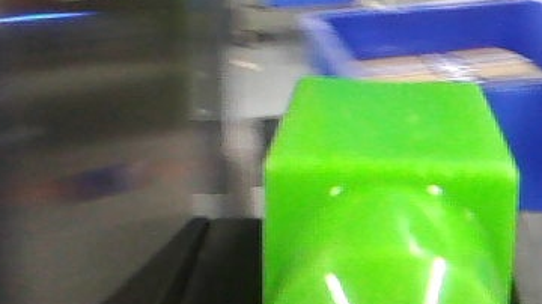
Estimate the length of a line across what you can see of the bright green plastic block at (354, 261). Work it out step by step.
Real size ~ 3.2 cm
Edge pixels: (263, 261), (513, 263)
Size in pixels = sqrt((513 - 263)**2 + (263 - 261)**2) = 250 px
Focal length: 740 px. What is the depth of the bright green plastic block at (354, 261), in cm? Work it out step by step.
Distance from the camera = focal length * real size / size in pixels = 740 * 3.2 / 250 = 9.5 cm
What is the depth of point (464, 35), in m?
1.096
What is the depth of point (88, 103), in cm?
18.5
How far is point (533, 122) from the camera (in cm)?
62.6
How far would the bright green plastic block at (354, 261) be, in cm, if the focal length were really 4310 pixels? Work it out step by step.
Distance from the camera = focal length * real size / size in pixels = 4310 * 3.2 / 250 = 55.2 cm
